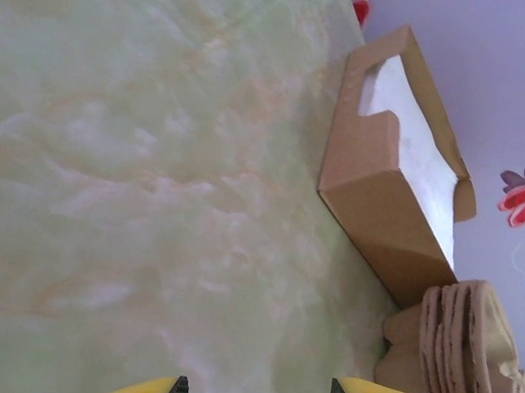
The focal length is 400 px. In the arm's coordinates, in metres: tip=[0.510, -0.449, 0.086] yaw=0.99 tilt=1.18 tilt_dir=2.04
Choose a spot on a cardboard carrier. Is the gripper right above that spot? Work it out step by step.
Cardboard carrier: pixel (363, 186)
Where the gripper would land: (110, 382)
Error right in the picture ≈ 0.139 m
Error up in the picture ≈ 0.131 m
Picture right, in the arm's axes = (cos(yaw), sin(yaw)) = (cos(0.99), sin(0.99)) = (0.549, 0.836)
Picture up, in the arm's axes = (-sin(yaw), cos(yaw)) = (-0.836, 0.549)
Move = error right × picture right + error up × picture up = 0.139 × (0.549, 0.836) + 0.131 × (-0.836, 0.549) = (-0.033, 0.188) m
Goal = tip + move = (0.510, -0.449) + (-0.033, 0.188) = (0.477, -0.261) m
Distance to move = √((-0.033)² + 0.188²) = 0.191 m
Lined up (within 0.02 m)? 0.191 ≥ 0.02, so no
